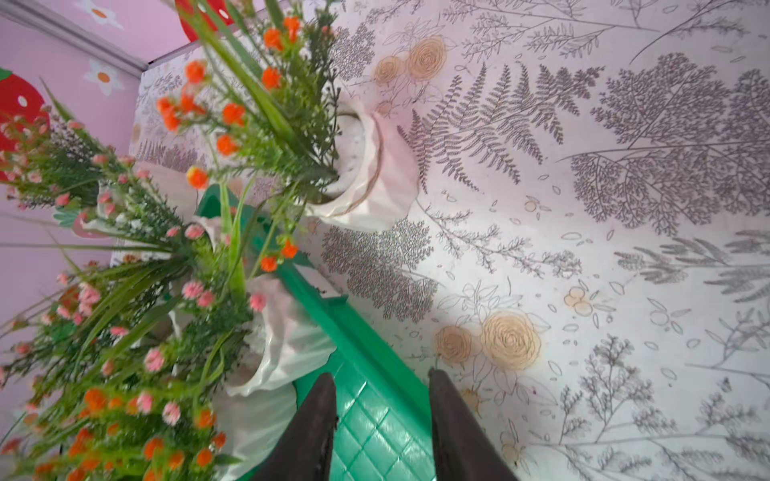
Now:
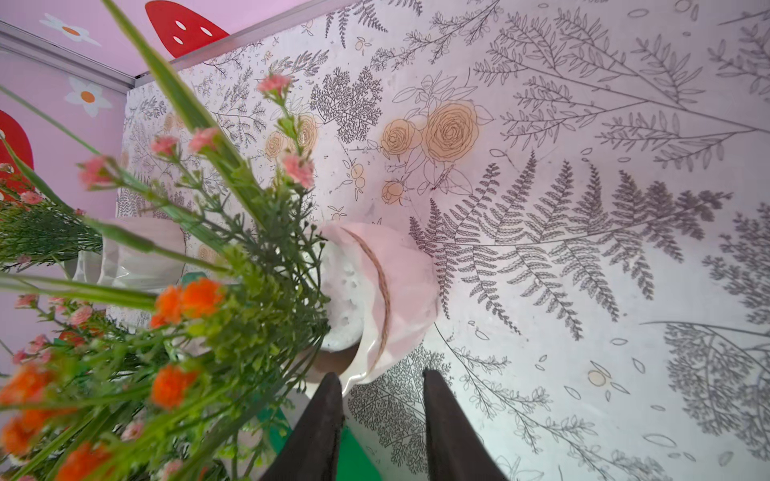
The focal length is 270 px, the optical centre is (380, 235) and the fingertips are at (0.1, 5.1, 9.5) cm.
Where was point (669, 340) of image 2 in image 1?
[574, 167]
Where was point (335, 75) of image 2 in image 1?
[337, 32]
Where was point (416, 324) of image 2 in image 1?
[401, 193]
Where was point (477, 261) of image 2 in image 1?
[447, 147]
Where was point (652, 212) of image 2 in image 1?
[560, 87]
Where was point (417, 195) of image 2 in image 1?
[402, 109]
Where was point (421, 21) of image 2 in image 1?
out of view
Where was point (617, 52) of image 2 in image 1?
out of view
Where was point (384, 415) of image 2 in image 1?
[377, 283]
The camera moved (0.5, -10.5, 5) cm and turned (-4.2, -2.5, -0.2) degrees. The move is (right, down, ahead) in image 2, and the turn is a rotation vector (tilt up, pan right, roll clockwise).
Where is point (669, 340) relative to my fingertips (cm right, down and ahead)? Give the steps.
In image 1: (574, 167)
Lens distortion: small
With the camera's turn undone = (574, 167) rotated by (4.2, 2.5, 0.2) degrees = (597, 144)
Shift in y = 144 - 340 = -196 px
Pixels from centre = 144 - 235 = -91 px
Depth = (focal length * move down - pixels from centre * move ahead) / shift = (270 * (-10.5) - (-91) * 5) / (-196) = (-2835 - (-455)) / (-196) = -2380 / (-196) = 12.1 cm
Right of the camera ≈ 13.0 cm
Down from the camera ≈ 4.4 cm
Offset = (right, down, depth) - fingertips = (13.0, 4.4, 12.1) - (0.1, 5.1, 9.5) = (12.9, -0.7, 2.6) cm
Would the fingertips close on that exact spot? no
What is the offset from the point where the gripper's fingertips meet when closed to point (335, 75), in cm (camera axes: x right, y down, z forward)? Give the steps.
In image 1: (337, 32)
Lens distortion: small, but non-square pixels can throw off triangulation
Estimated depth ≈ 24.8 cm
Right of the camera ≈ -4.2 cm
Down from the camera ≈ -13.8 cm
Offset = (right, down, depth) - fingertips = (-4.2, -13.8, 24.8) - (0.1, 5.1, 9.5) = (-4.3, -18.9, 15.3) cm
Would the fingertips close on that exact spot? no
